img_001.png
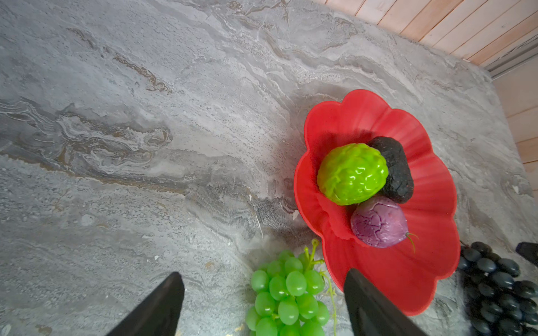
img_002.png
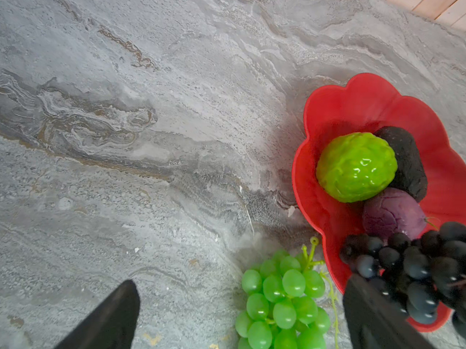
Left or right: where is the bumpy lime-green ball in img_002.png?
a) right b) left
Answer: a)
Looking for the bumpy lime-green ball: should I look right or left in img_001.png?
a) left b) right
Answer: b)
